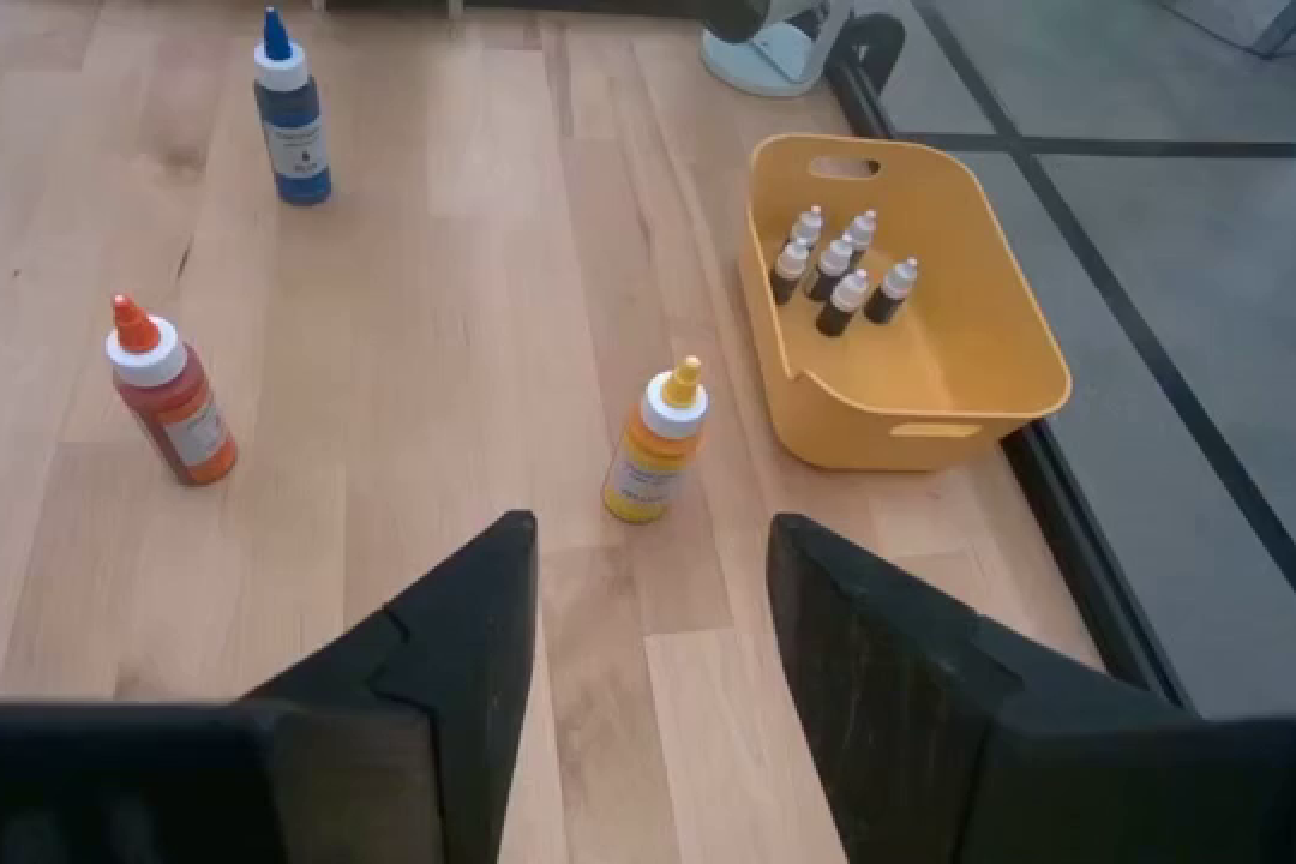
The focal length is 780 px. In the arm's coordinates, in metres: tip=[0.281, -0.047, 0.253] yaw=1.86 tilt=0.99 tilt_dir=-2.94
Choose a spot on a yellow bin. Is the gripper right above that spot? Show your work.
Yellow bin: pixel (966, 361)
Where the gripper would land: (523, 838)
Gap right in the image ≈ 0.252 m
Gap up in the image ≈ 0.254 m
Image right, in the arm's axes = (cos(yaw), sin(yaw)) = (cos(1.86), sin(1.86)) = (-0.285, 0.958)
Image up, in the arm's axes = (-sin(yaw), cos(yaw)) = (-0.958, -0.285)
Move = gap right * image right + gap up * image up = 0.252 * (-0.285, 0.958) + 0.254 * (-0.958, -0.285) = (-0.315, 0.169) m
New position = tip + move = (0.281, -0.047) + (-0.315, 0.169) = (-0.034, 0.122) m
Length of the move = sqrt((-0.315)^2 + 0.169^2) = 0.357 m
Lined up (within 0.02 m)? 0.357 >= 0.02, so no
